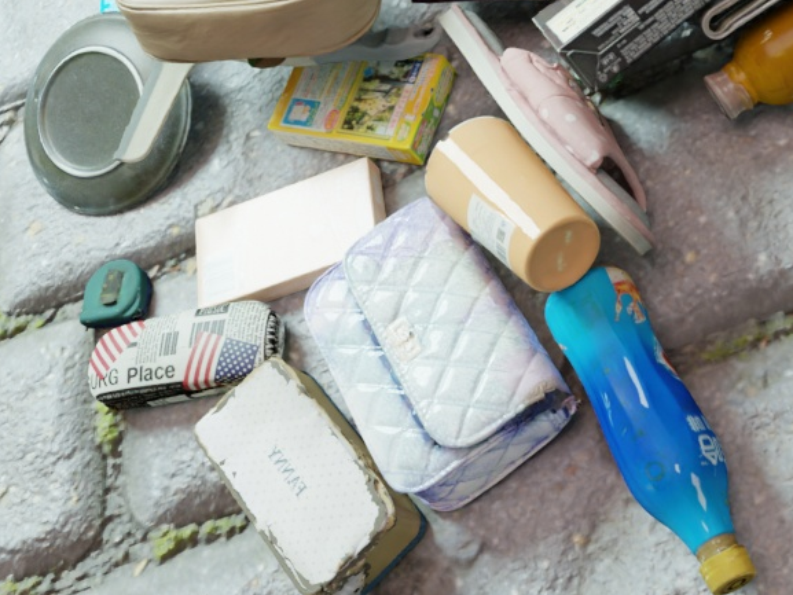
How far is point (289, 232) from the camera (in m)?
0.977
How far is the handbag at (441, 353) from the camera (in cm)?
87.4
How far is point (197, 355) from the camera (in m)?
0.936
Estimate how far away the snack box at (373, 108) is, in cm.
103.1
